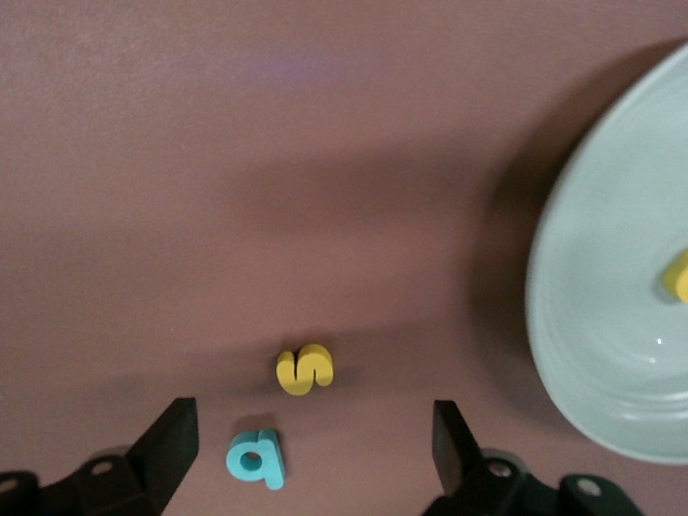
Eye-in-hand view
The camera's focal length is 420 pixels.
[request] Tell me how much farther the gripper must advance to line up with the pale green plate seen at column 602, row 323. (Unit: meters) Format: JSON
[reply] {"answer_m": 0.032}
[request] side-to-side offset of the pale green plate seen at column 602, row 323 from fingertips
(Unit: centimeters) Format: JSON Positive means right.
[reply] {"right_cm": 13.1}
